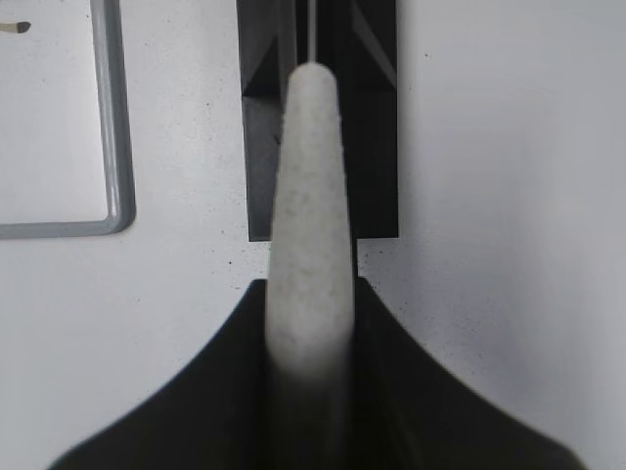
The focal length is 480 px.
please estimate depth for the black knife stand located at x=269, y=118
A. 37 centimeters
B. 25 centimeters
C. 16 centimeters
B
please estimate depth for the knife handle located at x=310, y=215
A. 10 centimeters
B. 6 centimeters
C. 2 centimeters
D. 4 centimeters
A
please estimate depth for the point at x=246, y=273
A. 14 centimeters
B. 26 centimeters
B
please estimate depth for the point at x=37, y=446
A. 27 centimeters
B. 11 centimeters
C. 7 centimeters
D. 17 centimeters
A
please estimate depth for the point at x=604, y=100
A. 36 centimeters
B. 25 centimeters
B
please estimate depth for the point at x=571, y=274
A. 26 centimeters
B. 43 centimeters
A
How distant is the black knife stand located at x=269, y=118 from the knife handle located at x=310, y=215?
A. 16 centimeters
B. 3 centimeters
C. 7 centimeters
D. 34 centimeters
A
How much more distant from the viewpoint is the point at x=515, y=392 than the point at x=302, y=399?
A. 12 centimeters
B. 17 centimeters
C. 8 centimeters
B
